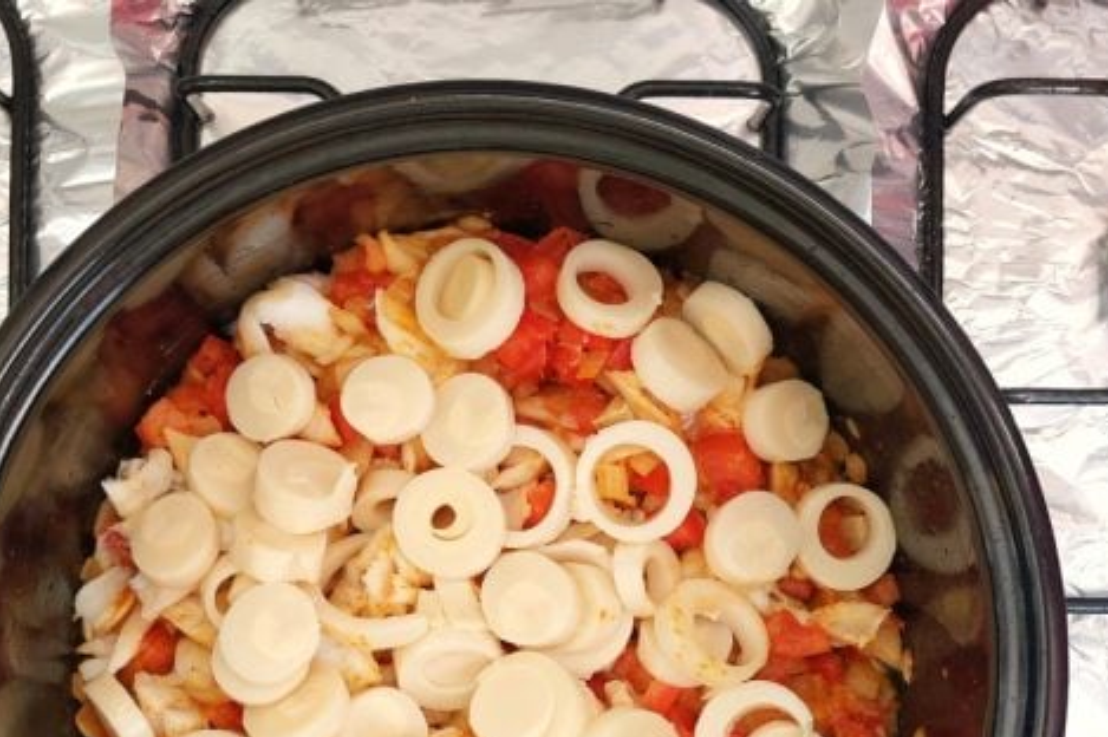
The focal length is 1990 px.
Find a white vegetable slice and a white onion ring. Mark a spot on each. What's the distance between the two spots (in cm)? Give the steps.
White vegetable slice: pixel (468, 298), depth ≈ 58.1 cm
White onion ring: pixel (634, 442), depth ≈ 58.2 cm
Difference across the image ≈ 6.4 cm
Depth difference = 58.2 - 58.1 = 0.1 cm
Total distance = sqrt(difference across the image^2 + depth difference^2) = sqrt(6.4^2 + 0.1^2) = 6.4 cm
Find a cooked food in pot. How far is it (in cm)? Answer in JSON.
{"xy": [487, 638], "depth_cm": 58.5}
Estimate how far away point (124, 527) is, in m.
0.598
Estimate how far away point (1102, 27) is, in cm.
65.7
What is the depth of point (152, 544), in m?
0.584
